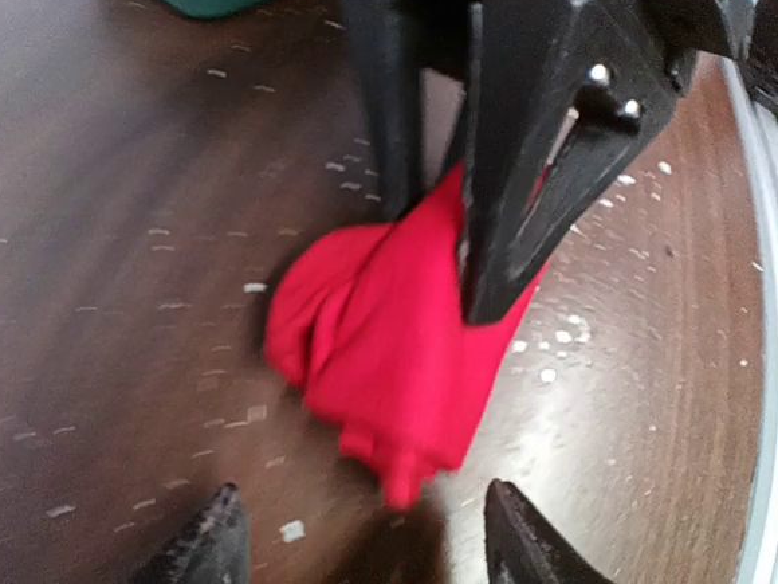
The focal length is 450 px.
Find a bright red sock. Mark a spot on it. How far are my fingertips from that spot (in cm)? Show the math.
Where the fingertips would meet: at (365, 505), depth ≈ 9.3 cm
Bright red sock: at (382, 343), depth ≈ 9.6 cm
Forward = object depth − fingertip depth = 9.6 − 9.3 = 0.3 cm
Right of the fingertips ≈ 0.4 cm
Down from the fingertips ≈ -3.8 cm
Total distance = √(forward² + right² + down²) = √(0.3² + 0.4² + (-3.8)²) = 3.8 cm
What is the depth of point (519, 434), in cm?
12.3
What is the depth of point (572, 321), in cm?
14.1
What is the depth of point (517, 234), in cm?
9.3
